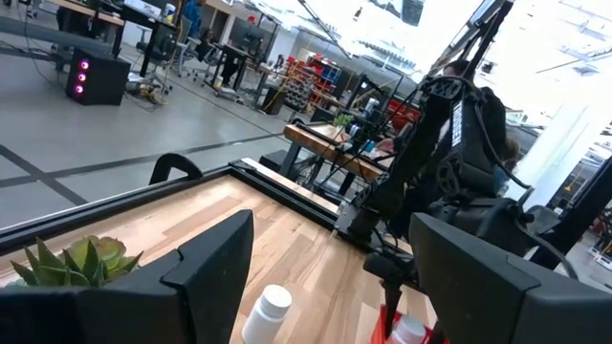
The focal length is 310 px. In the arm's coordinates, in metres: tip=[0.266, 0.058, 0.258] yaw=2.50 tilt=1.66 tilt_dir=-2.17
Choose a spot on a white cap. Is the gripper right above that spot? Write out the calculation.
White cap: pixel (274, 299)
Where the gripper would land: below the image
Gap right in the image ≈ 0.029 m
Gap up in the image ≈ 0.209 m
Image right, in the arm's axes = (cos(yaw), sin(yaw)) = (cos(2.50), sin(2.50)) = (-0.801, 0.598)
Image up, in the arm's axes = (-sin(yaw), cos(yaw)) = (-0.598, -0.801)
Move = gap right · image right + gap up · image up = 0.029 · (-0.801, 0.598) + 0.209 · (-0.598, -0.801) = (-0.148, -0.150) m
Target = tip + move = (0.266, 0.058) + (-0.148, -0.150) = (0.118, -0.092) m
Length of the move = √((-0.148)² + (-0.150)²) = 0.211 m
Lined up (within 0.02 m)? 0.211 ≥ 0.02, so no
